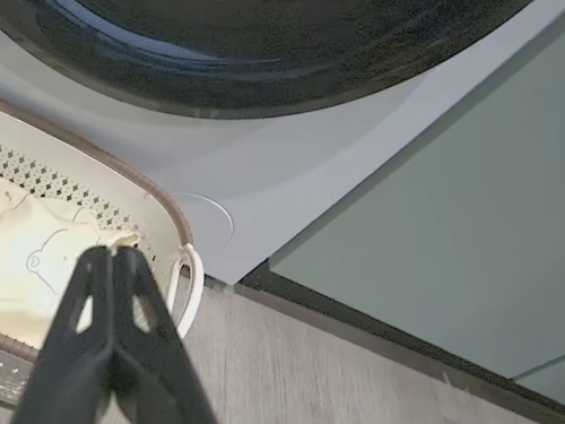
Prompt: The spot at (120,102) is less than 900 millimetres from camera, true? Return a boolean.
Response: true

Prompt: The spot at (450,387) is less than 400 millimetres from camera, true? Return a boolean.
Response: false

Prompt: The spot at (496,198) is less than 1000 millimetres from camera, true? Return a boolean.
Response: true

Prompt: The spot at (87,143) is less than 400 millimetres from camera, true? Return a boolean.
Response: false

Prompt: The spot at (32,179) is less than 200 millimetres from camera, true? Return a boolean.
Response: false

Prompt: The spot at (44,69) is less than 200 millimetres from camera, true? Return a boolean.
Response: false

